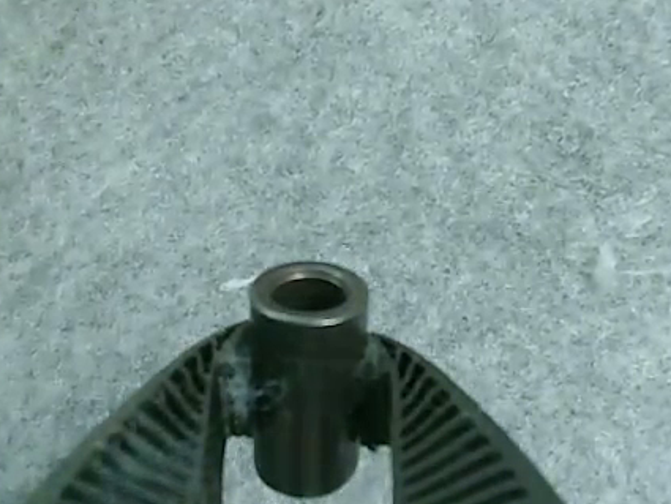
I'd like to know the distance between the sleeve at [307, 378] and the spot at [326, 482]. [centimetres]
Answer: 2.2
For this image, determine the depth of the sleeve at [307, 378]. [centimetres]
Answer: 11.0
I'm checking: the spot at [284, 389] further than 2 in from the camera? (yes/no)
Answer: yes
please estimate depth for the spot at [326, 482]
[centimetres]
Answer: 12.1
